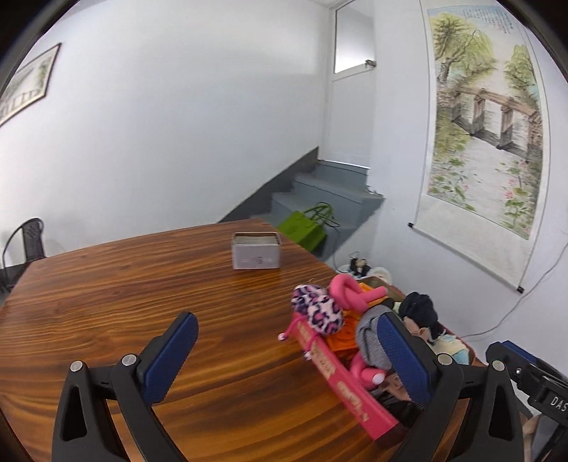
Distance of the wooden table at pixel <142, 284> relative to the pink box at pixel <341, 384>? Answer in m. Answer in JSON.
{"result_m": 0.423}
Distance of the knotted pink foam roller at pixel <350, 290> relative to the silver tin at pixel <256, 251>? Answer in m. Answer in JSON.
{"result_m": 0.259}
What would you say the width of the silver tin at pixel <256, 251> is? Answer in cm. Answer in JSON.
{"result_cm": 10.6}
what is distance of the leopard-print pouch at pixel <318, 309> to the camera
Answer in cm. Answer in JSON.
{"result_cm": 23.4}
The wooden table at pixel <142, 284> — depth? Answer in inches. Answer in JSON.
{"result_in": 15.5}
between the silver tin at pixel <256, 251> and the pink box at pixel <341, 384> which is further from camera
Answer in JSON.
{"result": "silver tin"}
